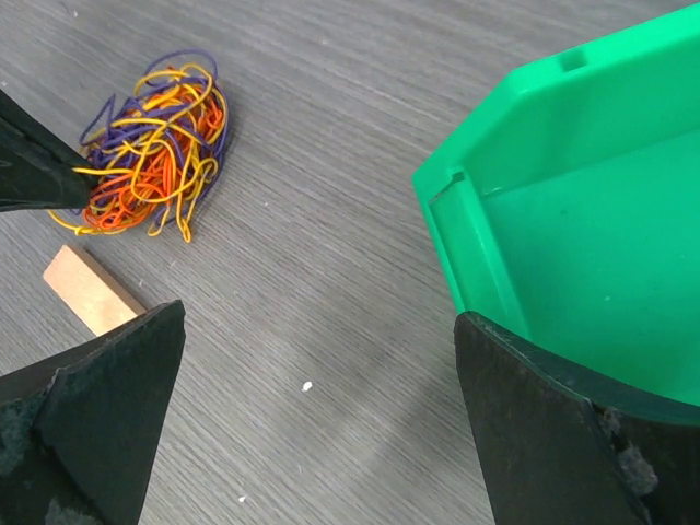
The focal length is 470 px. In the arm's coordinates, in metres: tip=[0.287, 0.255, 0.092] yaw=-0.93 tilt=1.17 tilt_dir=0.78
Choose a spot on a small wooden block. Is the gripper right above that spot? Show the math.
Small wooden block: pixel (77, 278)
Spot straight below the gripper: (371, 341)
Offset right in the picture ≈ -0.164 m
Offset up in the picture ≈ 0.039 m
Picture right, in the arm's axes = (cos(yaw), sin(yaw)) = (cos(-0.93), sin(-0.93)) = (0.598, -0.802)
Picture up, in the arm's axes = (-sin(yaw), cos(yaw)) = (0.802, 0.598)
Move = offset right × picture right + offset up × picture up = -0.164 × (0.598, -0.802) + 0.039 × (0.802, 0.598) = (-0.067, 0.155) m
Target = tip + move = (0.287, 0.255) + (-0.067, 0.155) = (0.220, 0.410) m
Length of the move = √((-0.067)² + 0.155²) = 0.169 m
Lined up (within 0.02 m)? 0.169 ≥ 0.02, so no
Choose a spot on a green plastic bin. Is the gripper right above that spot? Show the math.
Green plastic bin: pixel (602, 186)
Spot straight below the gripper: (371, 341)
Offset right in the picture ≈ 0.103 m
Offset up in the picture ≈ 0.061 m
Picture right, in the arm's axes = (cos(yaw), sin(yaw)) = (cos(-0.93), sin(-0.93)) = (0.598, -0.802)
Picture up, in the arm's axes = (-sin(yaw), cos(yaw)) = (0.802, 0.598)
Move = offset right × picture right + offset up × picture up = 0.103 × (0.598, -0.802) + 0.061 × (0.802, 0.598) = (0.111, -0.046) m
Target = tip + move = (0.287, 0.255) + (0.111, -0.046) = (0.398, 0.209) m
Length of the move = √(0.111² + (-0.046)²) = 0.120 m
Lined up (within 0.02 m)? 0.120 ≥ 0.02, so no
